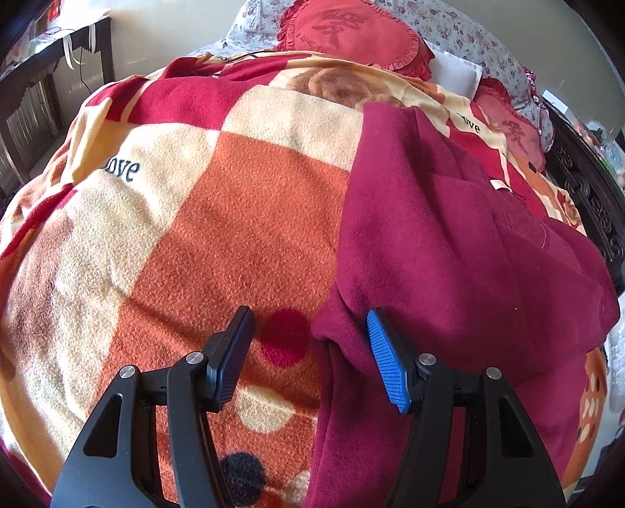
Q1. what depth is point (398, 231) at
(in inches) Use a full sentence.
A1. Measured from the camera, point (398, 231) is 4.8 inches away.

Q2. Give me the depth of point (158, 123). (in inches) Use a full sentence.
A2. In camera coordinates, point (158, 123) has a depth of 6.2 inches.

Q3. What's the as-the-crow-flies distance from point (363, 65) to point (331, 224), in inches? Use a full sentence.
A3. The distance separating point (363, 65) and point (331, 224) is roughly 9.8 inches.

